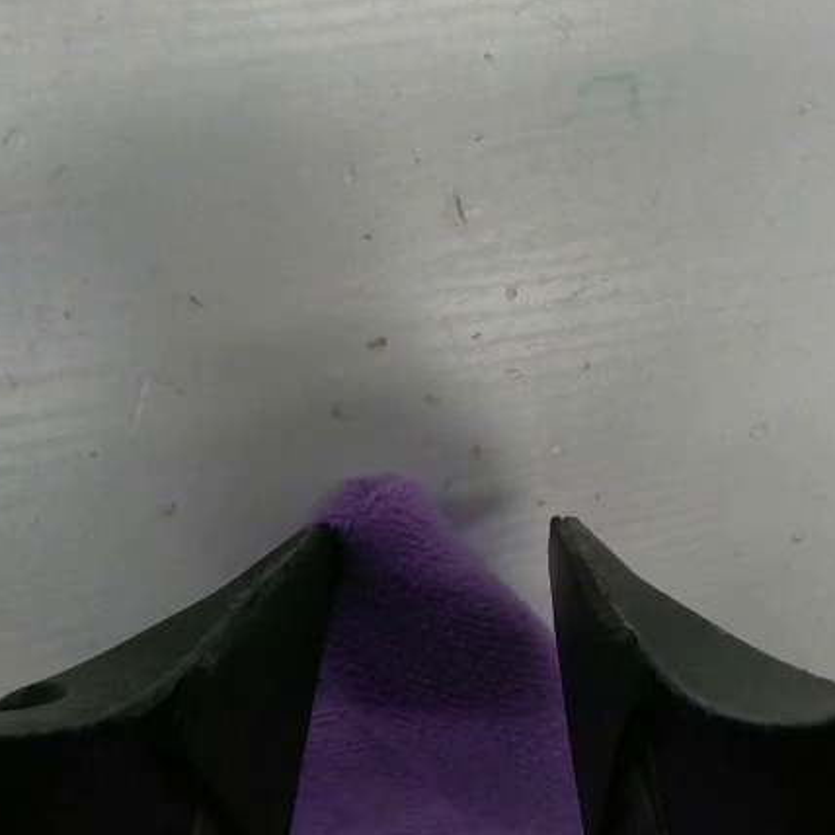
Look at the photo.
Input: What is the current distance between the fingertips and the purple cloth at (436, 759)? Use a full sentence.
Output: Measured from the fingertips, the purple cloth is 2.1 in away.
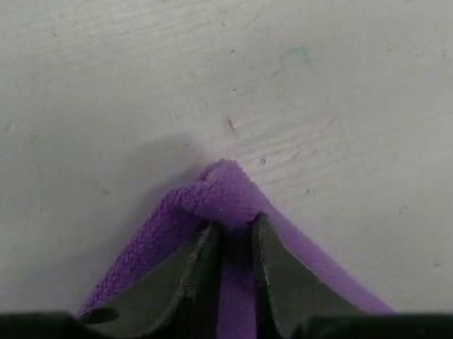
Input: What is the current distance between the fingertips and the purple towel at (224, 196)? Use a full sentence.
Output: Measured from the fingertips, the purple towel is 0.4 in away.
